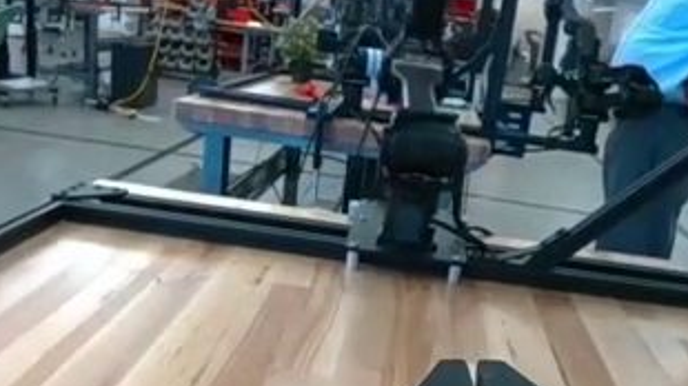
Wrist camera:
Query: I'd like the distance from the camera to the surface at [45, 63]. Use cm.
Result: The depth is 539.4cm.
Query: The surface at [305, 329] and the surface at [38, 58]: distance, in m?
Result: They're about 5.271m apart.
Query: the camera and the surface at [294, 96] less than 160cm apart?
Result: no
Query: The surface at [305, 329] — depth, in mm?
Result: Estimated at 594mm.
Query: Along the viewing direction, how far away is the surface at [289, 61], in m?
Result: Its depth is about 2.335m.
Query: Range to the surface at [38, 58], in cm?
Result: Its depth is about 533.7cm.
